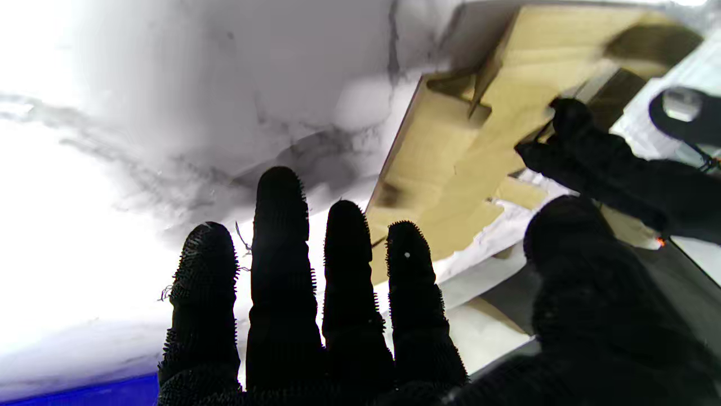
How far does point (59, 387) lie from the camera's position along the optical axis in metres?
0.182

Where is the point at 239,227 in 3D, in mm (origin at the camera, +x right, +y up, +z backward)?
(-54, -10, -144)

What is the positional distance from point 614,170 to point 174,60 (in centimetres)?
21.0

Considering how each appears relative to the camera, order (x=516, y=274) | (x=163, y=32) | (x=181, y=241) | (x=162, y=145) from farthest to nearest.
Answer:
(x=516, y=274) > (x=181, y=241) > (x=162, y=145) > (x=163, y=32)

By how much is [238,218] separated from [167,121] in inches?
2.30

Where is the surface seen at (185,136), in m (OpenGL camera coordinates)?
(-0.052, 0.022, -0.095)

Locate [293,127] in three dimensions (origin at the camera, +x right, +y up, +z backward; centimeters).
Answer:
(-2.2, 2.9, -11.3)

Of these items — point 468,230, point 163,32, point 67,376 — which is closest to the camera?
point 163,32

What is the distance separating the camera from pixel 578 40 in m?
0.152

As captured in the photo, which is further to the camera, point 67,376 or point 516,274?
point 516,274

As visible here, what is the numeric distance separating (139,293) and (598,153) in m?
0.253

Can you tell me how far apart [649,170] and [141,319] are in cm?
28.3

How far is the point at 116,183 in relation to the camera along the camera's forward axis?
0.097 meters

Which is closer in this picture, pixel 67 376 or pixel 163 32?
pixel 163 32

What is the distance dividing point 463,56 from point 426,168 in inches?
2.81

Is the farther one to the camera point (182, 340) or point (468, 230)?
point (468, 230)

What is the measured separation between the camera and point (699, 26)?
211mm

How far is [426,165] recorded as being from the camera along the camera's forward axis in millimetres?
183

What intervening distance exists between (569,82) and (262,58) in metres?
0.185

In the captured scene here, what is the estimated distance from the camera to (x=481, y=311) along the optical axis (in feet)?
2.538

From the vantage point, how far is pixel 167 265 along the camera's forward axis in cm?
14.1

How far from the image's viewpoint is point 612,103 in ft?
0.722

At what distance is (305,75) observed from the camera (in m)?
0.099
